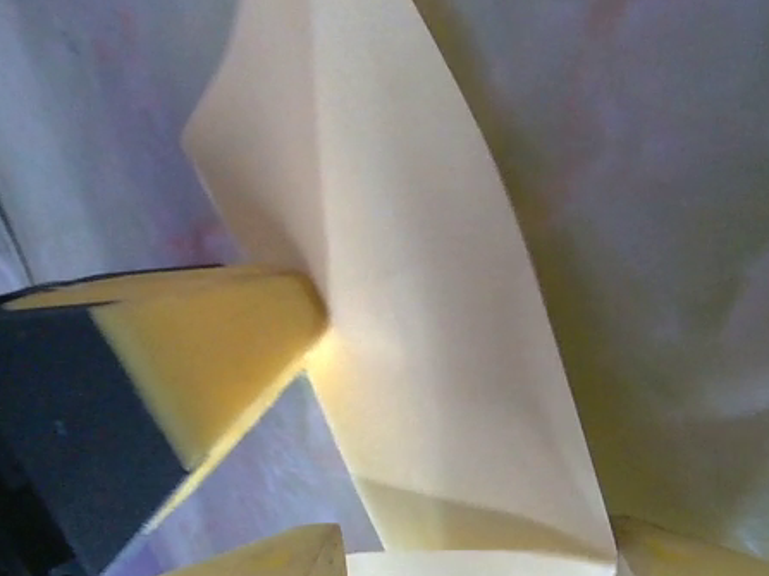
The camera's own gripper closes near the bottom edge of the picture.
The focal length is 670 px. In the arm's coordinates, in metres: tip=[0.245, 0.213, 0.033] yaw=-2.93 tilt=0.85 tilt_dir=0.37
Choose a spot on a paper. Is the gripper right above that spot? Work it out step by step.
Paper: pixel (334, 141)
Spot straight below the gripper: (564, 475)
Gap right in the picture ≈ -0.055 m
Gap up in the picture ≈ 0.041 m
Picture right, in the arm's axes = (cos(yaw), sin(yaw)) = (cos(-2.93), sin(-2.93)) = (-0.978, -0.210)
Picture up, in the arm's axes = (-sin(yaw), cos(yaw)) = (0.210, -0.978)
Move = gap right × picture right + gap up × picture up = -0.055 × (-0.978, -0.210) + 0.041 × (0.210, -0.978) = (0.062, -0.029) m
Target = tip + move = (0.245, 0.213) + (0.062, -0.029) = (0.307, 0.184) m
Length of the move = √(0.062² + (-0.029)²) = 0.068 m
Lined up (within 0.02 m)? 0.068 ≥ 0.02, so no
